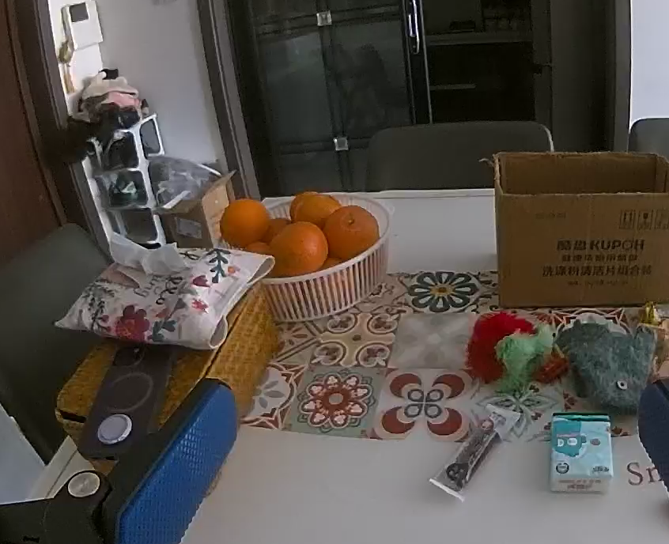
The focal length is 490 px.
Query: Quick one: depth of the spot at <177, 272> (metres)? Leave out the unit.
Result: 0.485
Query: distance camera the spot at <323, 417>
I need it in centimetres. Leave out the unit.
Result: 48.2
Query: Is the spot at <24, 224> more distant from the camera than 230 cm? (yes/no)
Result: No
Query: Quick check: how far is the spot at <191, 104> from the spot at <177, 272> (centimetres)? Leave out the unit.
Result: 160.5
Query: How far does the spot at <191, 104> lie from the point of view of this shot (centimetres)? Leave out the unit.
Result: 187.2
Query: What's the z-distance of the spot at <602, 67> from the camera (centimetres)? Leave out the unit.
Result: 153.3
